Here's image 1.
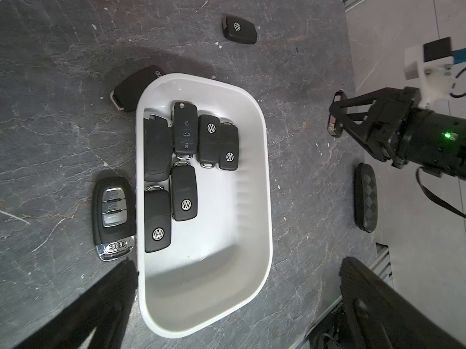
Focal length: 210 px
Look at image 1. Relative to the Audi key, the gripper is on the right.
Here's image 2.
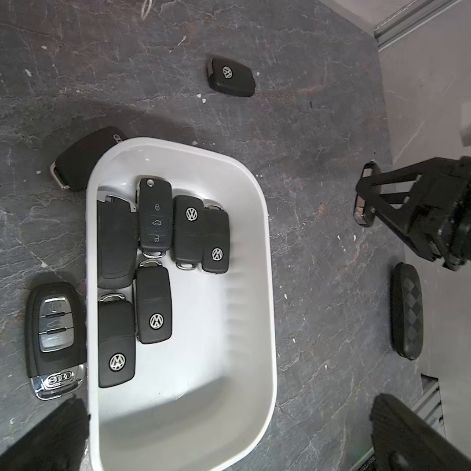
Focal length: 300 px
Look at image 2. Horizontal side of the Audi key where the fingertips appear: right
